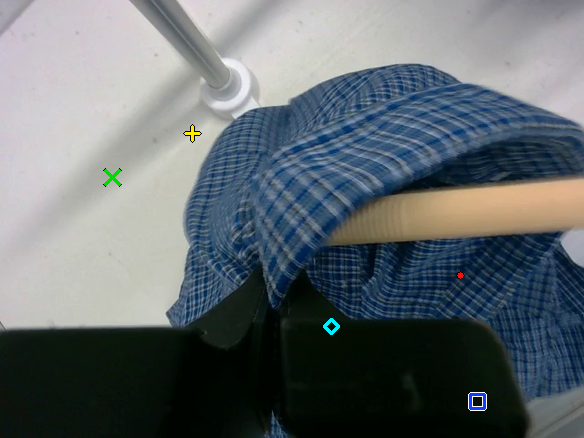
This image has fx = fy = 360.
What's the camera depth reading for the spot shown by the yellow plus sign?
About 0.401 m.

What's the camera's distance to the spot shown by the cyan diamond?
About 0.033 m.

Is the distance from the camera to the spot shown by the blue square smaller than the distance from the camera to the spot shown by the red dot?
Yes.

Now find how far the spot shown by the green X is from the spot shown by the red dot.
About 0.386 m.

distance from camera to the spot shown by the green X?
About 0.418 m.

